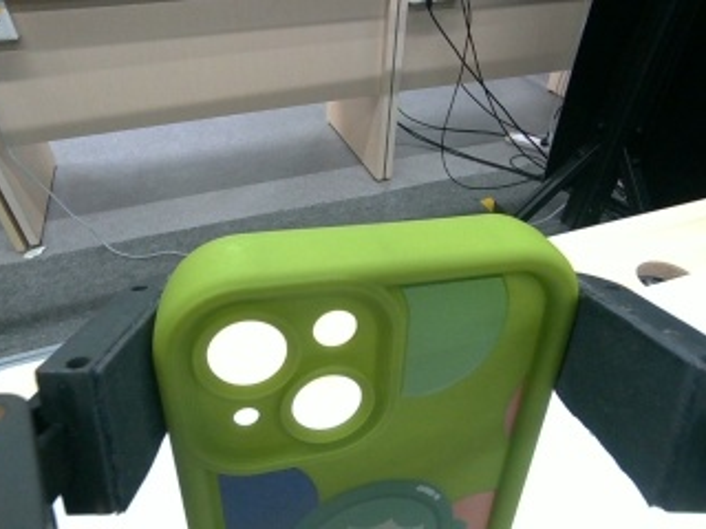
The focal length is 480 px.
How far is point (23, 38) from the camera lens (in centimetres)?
114.3

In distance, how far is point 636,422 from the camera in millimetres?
74

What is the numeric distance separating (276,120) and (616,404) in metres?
2.26

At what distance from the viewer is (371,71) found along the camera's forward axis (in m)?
1.52

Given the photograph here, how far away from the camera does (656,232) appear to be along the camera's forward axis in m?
0.47

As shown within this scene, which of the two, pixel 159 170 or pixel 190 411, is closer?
pixel 190 411

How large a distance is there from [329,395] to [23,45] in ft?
4.82

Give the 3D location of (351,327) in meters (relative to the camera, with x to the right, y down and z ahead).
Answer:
(0.000, 0.010, 0.078)

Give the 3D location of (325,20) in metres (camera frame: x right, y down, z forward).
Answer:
(-0.081, -0.700, 1.368)

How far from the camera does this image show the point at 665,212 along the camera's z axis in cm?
50.0

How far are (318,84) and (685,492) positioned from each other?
1.55 metres

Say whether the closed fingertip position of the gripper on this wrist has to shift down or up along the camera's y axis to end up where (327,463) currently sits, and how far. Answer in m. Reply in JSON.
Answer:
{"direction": "down", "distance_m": 0.028}

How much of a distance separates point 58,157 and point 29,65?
2.763ft

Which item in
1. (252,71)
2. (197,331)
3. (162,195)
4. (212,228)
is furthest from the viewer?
(162,195)

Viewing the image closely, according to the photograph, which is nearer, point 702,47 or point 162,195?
point 702,47

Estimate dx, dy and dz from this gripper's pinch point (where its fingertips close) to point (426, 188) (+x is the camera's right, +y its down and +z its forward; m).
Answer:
(0.261, -0.284, 1.641)

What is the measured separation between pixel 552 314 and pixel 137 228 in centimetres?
167.6

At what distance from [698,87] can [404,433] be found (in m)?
1.43

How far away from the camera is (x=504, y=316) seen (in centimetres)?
8.4

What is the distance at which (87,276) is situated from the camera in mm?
1390

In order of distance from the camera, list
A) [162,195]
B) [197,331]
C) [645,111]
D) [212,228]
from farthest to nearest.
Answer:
1. [162,195]
2. [212,228]
3. [645,111]
4. [197,331]

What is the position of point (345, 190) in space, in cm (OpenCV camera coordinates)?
(-3.1, -26.8, 174.6)

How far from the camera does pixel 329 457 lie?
85mm

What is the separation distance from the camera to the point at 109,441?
0.06 metres

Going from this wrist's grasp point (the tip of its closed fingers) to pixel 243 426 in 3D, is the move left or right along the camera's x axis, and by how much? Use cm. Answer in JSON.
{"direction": "left", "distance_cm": 2.2}

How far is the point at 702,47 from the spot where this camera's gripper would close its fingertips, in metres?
1.39

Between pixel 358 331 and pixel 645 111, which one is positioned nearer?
pixel 358 331
